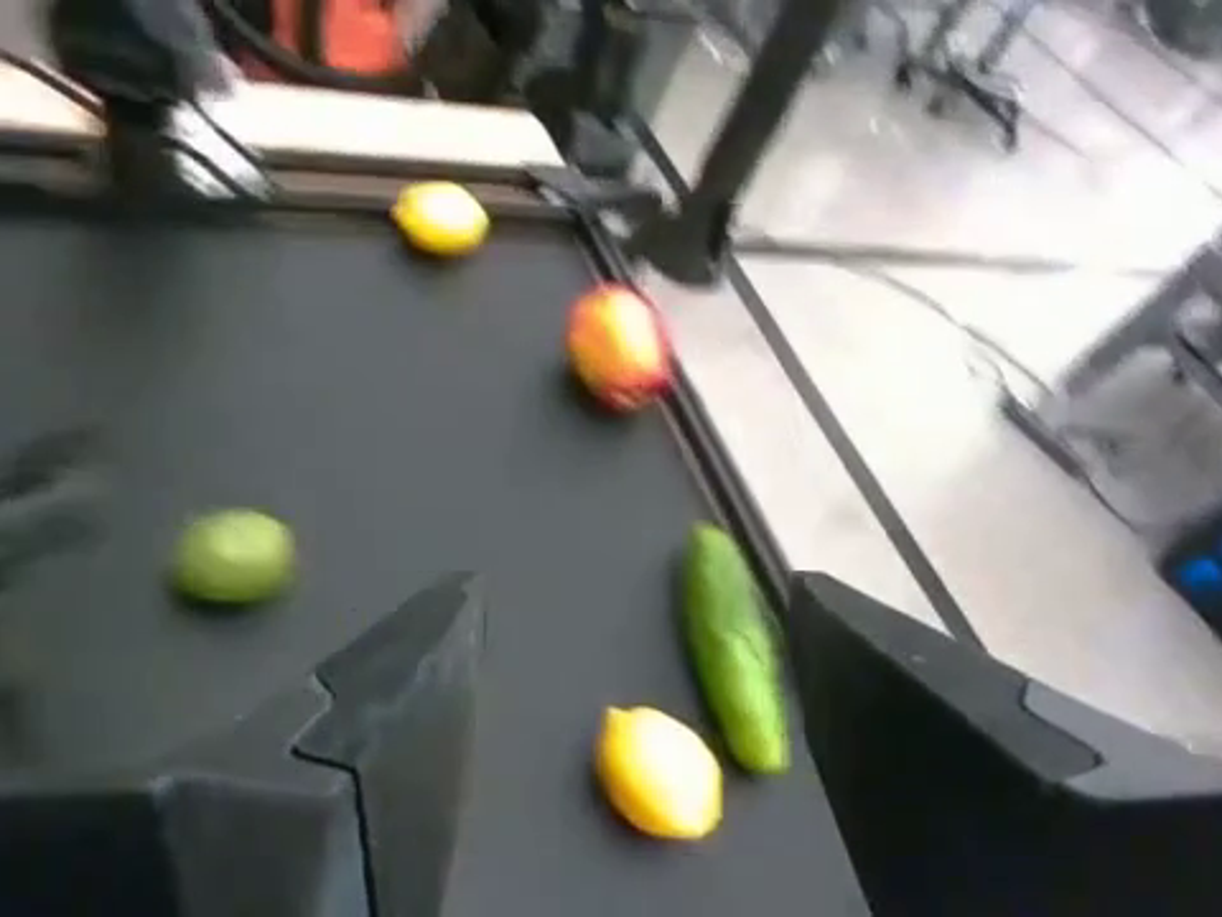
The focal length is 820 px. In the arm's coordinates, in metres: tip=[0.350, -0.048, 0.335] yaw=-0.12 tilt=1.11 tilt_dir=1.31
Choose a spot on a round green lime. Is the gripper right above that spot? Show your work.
Round green lime: at (235, 554)
Going straight down, the gripper lands: below the picture
Gap right in the picture ≈ -0.109 m
Gap up in the picture ≈ 0.186 m
Picture right, in the arm's axes = (cos(yaw), sin(yaw)) = (cos(-0.12), sin(-0.12)) = (0.993, -0.120)
Picture up, in the arm's axes = (-sin(yaw), cos(yaw)) = (0.120, 0.993)
Move = gap right * picture right + gap up * picture up = -0.109 * (0.993, -0.120) + 0.186 * (0.120, 0.993) = (-0.086, 0.198) m
Goal = tip + move = (0.350, -0.048) + (-0.086, 0.198) = (0.264, 0.150) m
Distance to move = sqrt((-0.086)^2 + 0.198^2) = 0.216 m
Lined up (within 0.02 m)? 0.216 >= 0.02, so no
